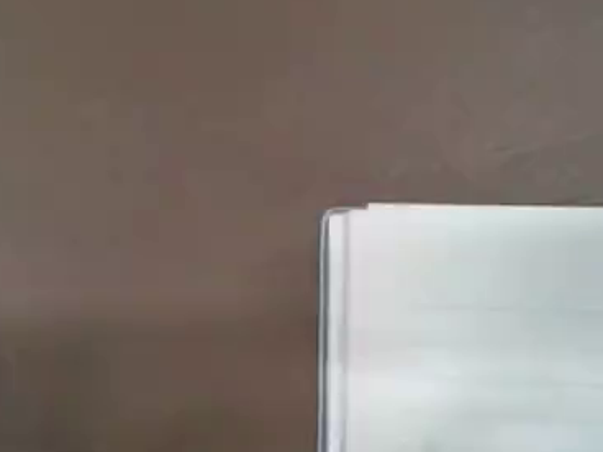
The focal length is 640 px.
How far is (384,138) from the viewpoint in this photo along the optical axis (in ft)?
0.509

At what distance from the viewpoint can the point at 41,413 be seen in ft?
0.491

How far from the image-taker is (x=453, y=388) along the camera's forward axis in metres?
0.148

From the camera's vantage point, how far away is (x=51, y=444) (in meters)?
0.149

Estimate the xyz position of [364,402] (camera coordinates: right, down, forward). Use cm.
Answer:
(1.5, 4.1, 14.8)

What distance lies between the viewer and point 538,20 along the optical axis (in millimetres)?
157

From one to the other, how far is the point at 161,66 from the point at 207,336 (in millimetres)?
66

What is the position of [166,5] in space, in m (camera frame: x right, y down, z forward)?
(-0.033, -0.053, 0.156)

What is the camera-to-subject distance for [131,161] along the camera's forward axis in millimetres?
154

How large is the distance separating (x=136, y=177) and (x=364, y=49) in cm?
6.3

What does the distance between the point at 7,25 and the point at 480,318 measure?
134mm

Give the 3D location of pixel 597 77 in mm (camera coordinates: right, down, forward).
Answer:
(70, -35, 157)

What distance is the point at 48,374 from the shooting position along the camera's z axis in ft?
0.493

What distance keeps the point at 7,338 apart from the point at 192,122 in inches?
2.75

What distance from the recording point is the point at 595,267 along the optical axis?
0.489ft

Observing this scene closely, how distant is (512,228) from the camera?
0.150 metres

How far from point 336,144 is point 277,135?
0.56 inches

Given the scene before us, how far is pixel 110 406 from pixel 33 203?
5.3cm
